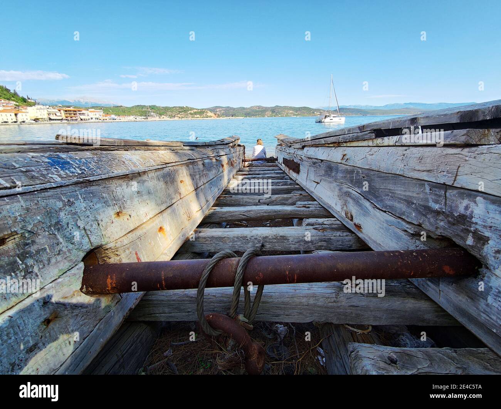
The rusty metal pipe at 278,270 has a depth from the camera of 0.686 m.
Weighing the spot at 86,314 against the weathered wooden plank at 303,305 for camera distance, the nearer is the spot at 86,314.
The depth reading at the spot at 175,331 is 0.968 m.
